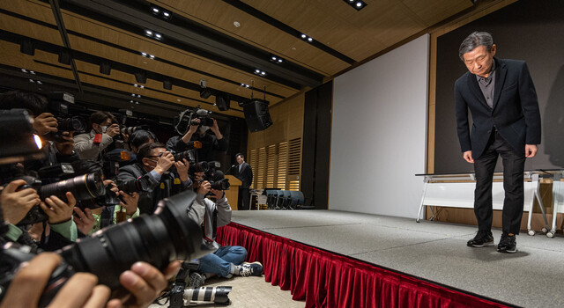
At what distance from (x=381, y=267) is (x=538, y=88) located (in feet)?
11.4

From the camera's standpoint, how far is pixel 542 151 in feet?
10.5

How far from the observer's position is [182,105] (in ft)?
27.5

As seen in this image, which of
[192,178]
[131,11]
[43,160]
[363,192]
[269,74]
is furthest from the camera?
[269,74]

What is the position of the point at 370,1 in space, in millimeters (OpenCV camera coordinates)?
(1240, -2140, 3828)

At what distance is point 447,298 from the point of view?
114 cm

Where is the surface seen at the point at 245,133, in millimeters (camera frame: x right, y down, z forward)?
(-1292, -732, 9664)

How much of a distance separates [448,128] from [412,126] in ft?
1.81

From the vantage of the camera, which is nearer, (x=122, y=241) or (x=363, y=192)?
(x=122, y=241)

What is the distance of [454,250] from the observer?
1759 millimetres

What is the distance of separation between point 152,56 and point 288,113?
3.72 m

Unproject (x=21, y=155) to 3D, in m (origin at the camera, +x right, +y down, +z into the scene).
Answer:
(-0.43, 0.00, 0.45)

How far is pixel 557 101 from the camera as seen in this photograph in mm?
3123

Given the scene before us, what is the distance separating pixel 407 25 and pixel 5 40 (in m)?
6.78

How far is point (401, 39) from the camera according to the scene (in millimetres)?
4738

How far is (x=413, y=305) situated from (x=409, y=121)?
380 cm

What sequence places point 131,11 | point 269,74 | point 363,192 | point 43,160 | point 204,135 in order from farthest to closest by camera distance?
point 269,74, point 363,192, point 131,11, point 204,135, point 43,160

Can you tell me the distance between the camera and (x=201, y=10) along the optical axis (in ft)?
13.4

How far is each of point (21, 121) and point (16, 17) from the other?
5606mm

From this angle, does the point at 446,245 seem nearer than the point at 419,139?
Yes

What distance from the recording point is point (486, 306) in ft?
3.30

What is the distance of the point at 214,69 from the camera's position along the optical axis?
593cm
